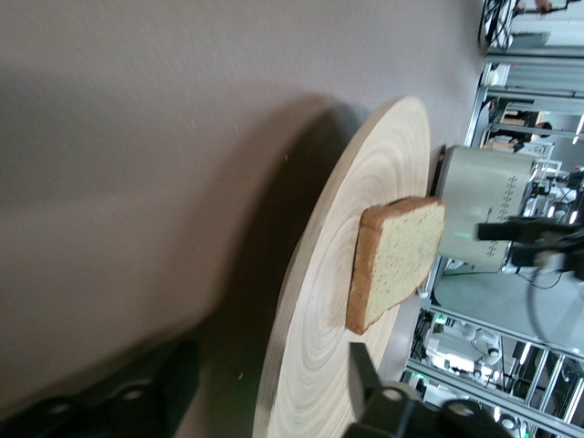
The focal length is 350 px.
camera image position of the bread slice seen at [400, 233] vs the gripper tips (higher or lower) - Higher.
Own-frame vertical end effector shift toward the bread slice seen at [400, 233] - Up.
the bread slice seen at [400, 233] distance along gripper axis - 5.3 inches.
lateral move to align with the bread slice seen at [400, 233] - 3.9 inches right.
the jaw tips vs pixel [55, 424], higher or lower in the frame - Higher.
